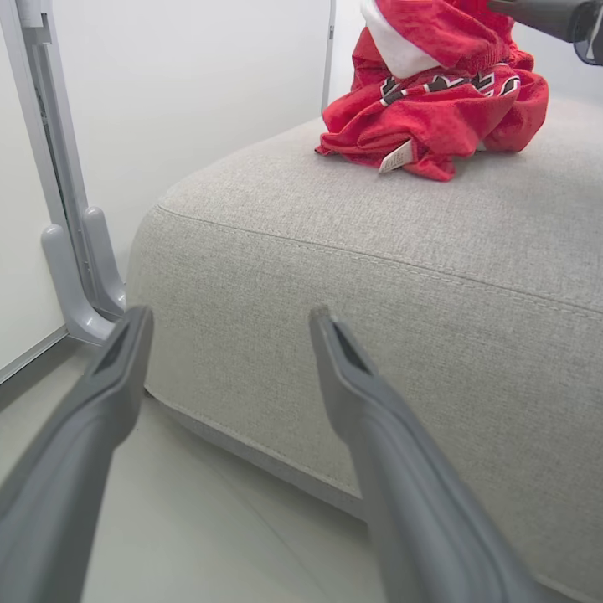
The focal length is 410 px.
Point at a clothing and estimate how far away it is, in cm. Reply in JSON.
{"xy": [462, 107], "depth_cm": 32.2}
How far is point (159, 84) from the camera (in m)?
0.71
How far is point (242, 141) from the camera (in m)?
1.02
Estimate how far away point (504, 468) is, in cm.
27.3
